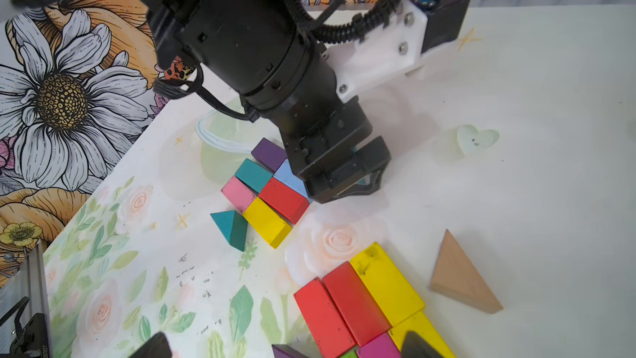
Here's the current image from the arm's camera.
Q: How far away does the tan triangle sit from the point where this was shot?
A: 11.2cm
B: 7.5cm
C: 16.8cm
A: C
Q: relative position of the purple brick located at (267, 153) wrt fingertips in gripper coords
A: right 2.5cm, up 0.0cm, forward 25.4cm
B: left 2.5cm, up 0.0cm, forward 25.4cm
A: B
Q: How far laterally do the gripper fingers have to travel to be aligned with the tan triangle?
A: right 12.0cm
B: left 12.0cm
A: A
